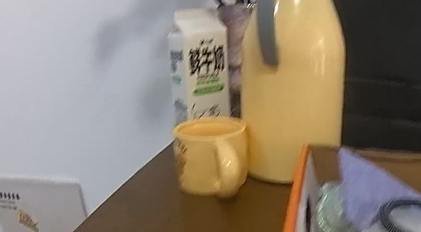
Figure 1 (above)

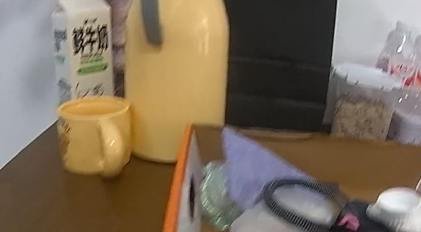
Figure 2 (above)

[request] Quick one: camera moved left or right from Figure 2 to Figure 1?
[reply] Left
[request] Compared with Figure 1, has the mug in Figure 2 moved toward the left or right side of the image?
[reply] Left
